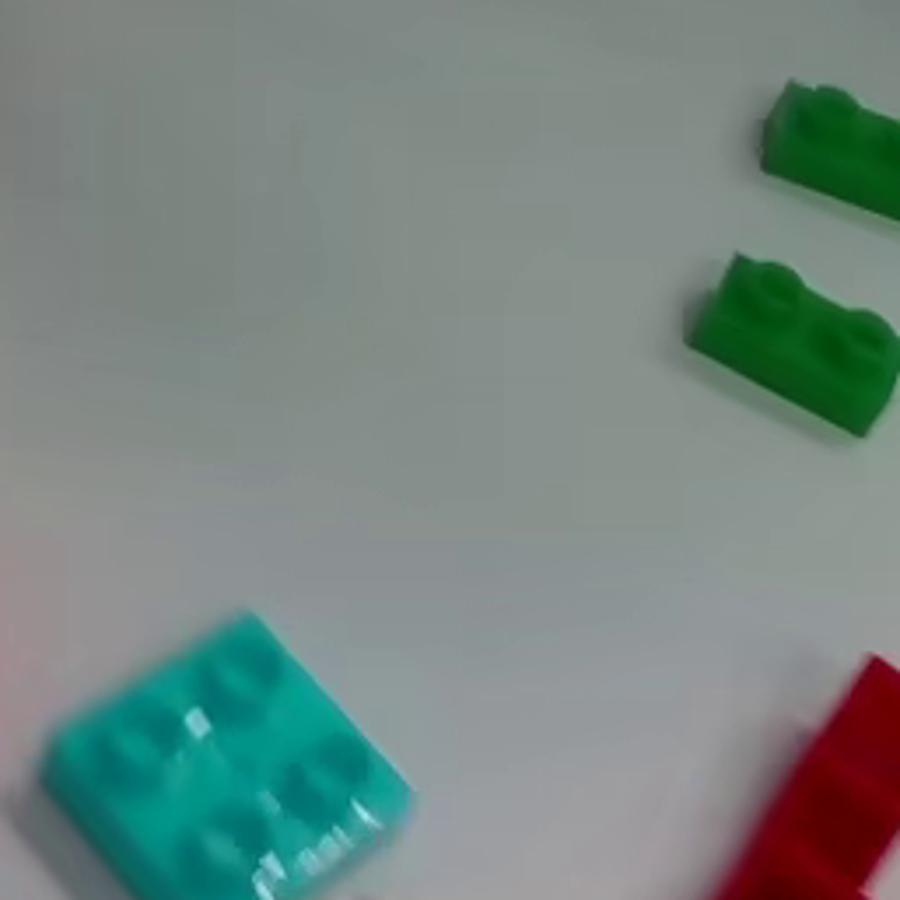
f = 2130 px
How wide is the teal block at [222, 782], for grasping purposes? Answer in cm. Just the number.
3.3
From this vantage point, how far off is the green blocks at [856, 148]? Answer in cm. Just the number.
36.8
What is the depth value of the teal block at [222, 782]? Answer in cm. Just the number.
24.6
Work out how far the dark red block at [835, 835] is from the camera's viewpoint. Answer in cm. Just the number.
26.8
